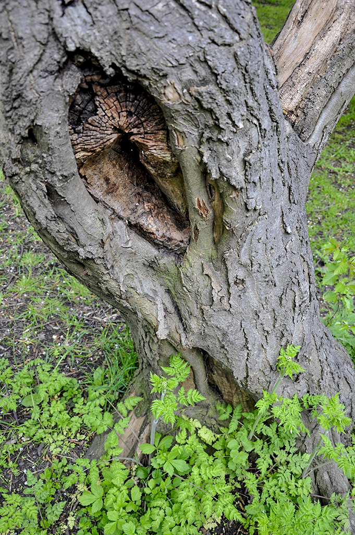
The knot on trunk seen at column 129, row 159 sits 60.3 cm from the camera.
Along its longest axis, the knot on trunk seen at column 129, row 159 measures 27.0 cm.
